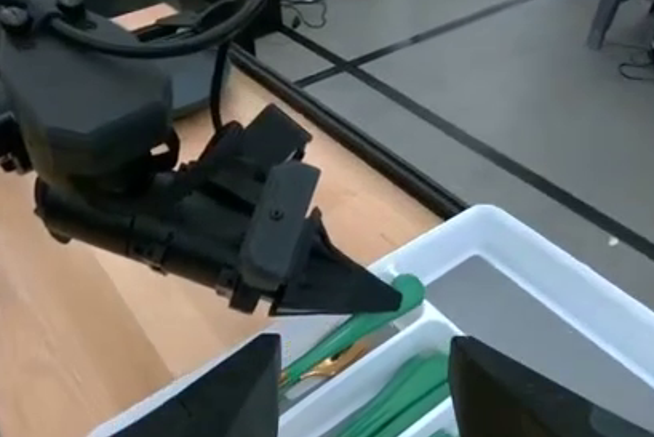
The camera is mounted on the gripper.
To be level with the green handle at pixel (400, 295), the gripper must still advance 0.193 meters.
To reach the green handle at pixel (400, 295), the hand has to go right.
